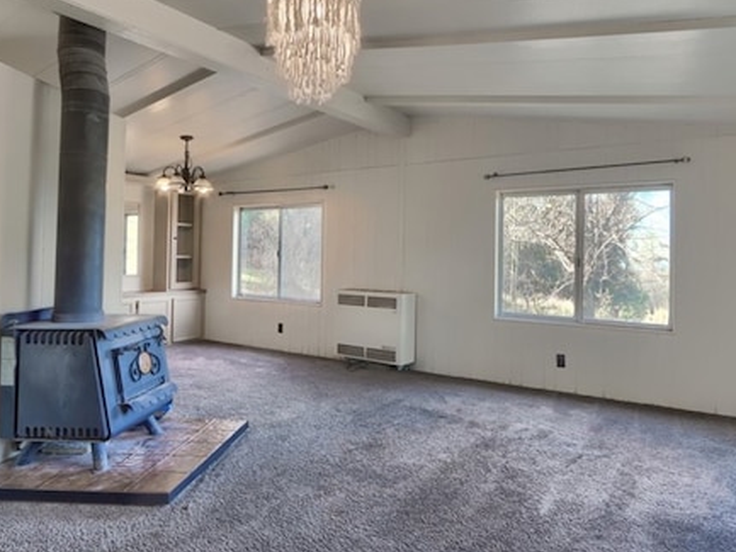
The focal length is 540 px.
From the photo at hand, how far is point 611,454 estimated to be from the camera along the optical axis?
10.4ft

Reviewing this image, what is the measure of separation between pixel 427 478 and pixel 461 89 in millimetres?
2671

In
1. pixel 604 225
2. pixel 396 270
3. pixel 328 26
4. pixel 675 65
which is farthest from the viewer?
pixel 396 270

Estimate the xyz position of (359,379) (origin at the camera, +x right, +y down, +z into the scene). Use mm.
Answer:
(-60, 960, 5148)

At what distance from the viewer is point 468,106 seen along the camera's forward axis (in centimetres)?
435

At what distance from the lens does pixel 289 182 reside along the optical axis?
6.55 meters

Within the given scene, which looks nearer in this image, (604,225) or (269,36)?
(269,36)

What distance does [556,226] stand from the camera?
15.1 ft

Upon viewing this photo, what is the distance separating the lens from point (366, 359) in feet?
18.5

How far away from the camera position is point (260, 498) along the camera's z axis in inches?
108

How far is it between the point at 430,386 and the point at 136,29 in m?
3.51

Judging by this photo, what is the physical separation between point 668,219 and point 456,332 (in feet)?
7.12

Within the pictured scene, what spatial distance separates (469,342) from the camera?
513 cm

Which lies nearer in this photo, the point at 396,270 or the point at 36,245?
the point at 36,245

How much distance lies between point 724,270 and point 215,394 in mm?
4100

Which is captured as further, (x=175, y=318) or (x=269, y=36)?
(x=175, y=318)

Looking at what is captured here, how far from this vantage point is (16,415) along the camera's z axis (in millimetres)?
3001

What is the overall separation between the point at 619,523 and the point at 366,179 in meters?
4.26

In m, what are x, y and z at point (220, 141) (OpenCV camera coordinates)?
(-1.54, -1.43, 5.81)

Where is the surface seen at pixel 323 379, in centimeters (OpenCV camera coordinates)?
(-39, 96, 517)

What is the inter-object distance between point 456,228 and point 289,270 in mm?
2398

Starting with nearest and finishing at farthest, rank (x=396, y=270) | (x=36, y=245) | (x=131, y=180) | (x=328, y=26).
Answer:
1. (x=328, y=26)
2. (x=36, y=245)
3. (x=396, y=270)
4. (x=131, y=180)

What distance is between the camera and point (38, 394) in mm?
2946
